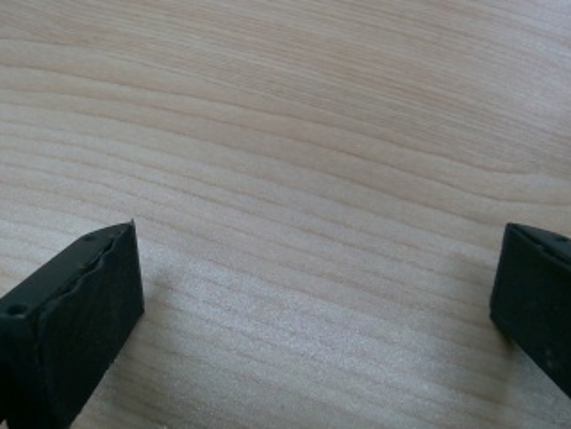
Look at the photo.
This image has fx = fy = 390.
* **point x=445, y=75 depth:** 136 millimeters
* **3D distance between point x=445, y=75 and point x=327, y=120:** 47 millimeters
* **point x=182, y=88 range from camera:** 133 millimeters
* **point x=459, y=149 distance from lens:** 122 millimeters
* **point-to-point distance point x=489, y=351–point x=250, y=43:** 126 millimeters
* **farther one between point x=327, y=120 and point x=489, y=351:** Point x=327, y=120
